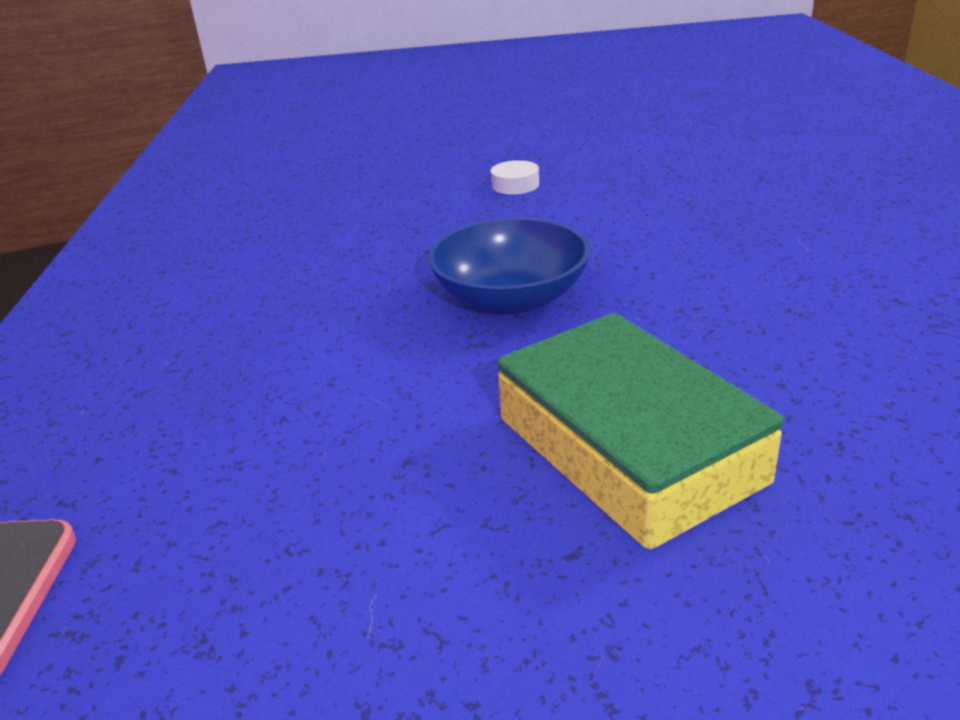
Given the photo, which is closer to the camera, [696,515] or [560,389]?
[696,515]

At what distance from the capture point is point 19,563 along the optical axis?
0.315 meters

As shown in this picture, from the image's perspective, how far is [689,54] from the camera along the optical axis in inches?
35.84

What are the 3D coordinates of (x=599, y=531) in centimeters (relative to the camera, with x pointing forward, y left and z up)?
(31.9, -4.5, -6.5)

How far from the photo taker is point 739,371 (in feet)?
1.316

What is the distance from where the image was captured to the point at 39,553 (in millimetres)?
318

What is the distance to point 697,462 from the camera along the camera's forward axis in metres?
0.298

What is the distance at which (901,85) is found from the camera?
76.3 centimetres

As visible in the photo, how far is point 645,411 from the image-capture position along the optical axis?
1.064 feet

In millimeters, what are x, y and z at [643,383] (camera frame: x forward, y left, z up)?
(340, -66, -10)

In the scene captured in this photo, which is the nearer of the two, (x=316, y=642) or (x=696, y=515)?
(x=316, y=642)

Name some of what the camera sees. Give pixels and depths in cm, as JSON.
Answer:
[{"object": "bowl", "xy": [509, 263], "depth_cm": 50.1}]

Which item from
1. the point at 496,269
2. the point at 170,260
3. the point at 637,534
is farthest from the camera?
the point at 170,260

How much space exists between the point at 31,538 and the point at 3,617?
0.040 meters

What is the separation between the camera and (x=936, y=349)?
1.329 feet

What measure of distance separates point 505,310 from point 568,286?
0.118ft

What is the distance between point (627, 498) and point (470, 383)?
124 millimetres

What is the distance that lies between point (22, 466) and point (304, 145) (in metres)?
0.435
